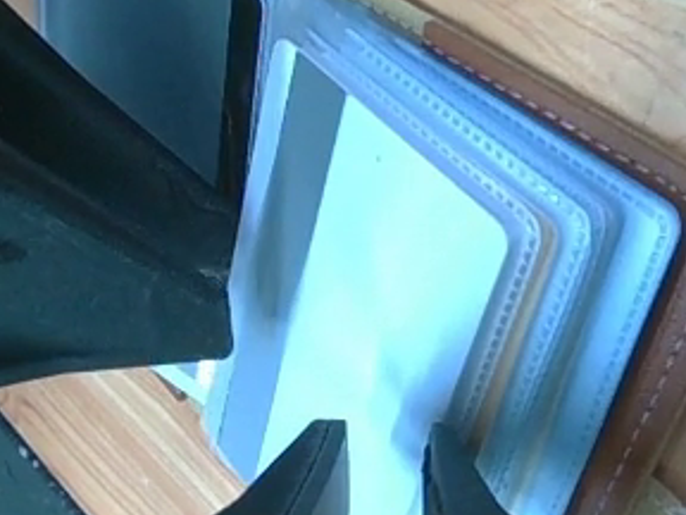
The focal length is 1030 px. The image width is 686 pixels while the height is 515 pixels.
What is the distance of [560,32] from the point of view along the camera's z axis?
132 millimetres

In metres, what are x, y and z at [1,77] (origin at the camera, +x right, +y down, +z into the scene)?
(-0.053, -0.028, 0.165)

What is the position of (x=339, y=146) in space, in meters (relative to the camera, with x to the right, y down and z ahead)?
(0.000, -0.016, 0.154)

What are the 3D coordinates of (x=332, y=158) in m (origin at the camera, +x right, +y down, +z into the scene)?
(-0.001, -0.015, 0.156)

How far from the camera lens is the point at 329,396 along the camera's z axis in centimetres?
17.2

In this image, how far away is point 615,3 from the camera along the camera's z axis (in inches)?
4.91

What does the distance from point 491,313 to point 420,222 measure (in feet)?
0.06

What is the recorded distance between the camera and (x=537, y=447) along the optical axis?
13.9cm

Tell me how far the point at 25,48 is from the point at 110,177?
0.078 ft

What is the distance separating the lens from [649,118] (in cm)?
12.5

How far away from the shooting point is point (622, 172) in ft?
0.41

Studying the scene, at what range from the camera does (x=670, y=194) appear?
12.1cm

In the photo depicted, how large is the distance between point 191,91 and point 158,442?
0.340ft

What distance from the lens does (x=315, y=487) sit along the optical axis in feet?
0.37

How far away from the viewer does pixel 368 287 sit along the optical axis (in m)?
0.16
